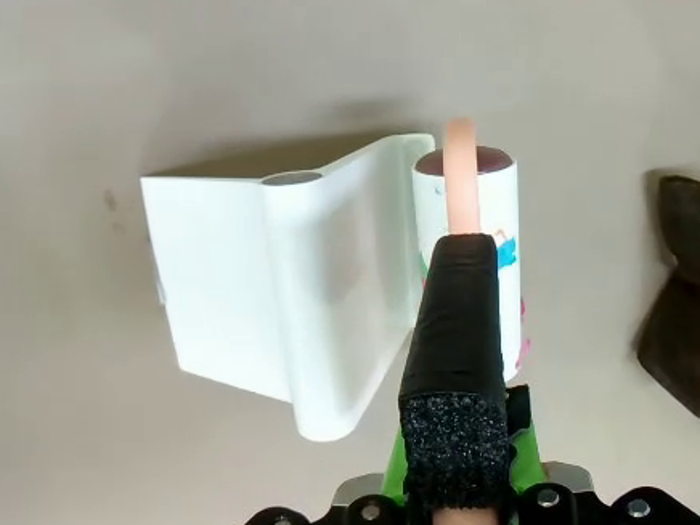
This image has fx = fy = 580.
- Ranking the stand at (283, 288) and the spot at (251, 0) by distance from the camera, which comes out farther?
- My answer is the spot at (251, 0).
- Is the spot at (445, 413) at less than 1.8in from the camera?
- no
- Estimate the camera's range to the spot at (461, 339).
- I'd estimate 119mm.
